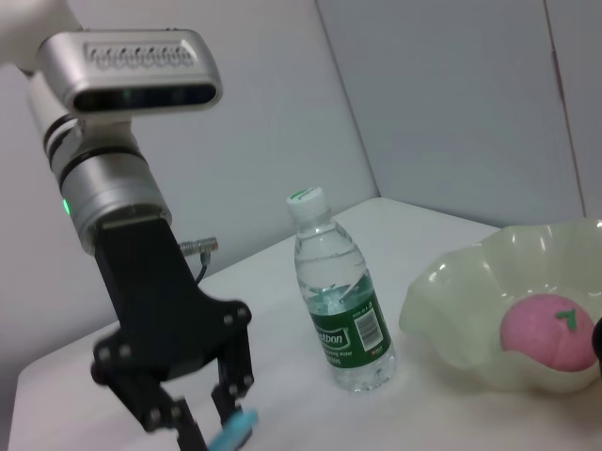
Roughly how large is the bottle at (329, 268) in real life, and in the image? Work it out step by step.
Physical span: about 18.3 cm
Endpoints: (300, 191), (375, 387)
Apparent span = sqrt((375 - 300)^2 + (387 - 191)^2) = 210 px
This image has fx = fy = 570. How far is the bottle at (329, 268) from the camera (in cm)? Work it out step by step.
Distance from the camera = focal length * physical span / apparent span = 570 * 18.3 / 210 = 49.7 cm
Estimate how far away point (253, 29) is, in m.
0.838
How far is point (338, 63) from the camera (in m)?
0.872
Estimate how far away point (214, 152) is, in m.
0.864
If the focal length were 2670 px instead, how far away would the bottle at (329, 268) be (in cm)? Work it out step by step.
Distance from the camera = focal length * physical span / apparent span = 2670 * 18.3 / 210 = 232.7 cm
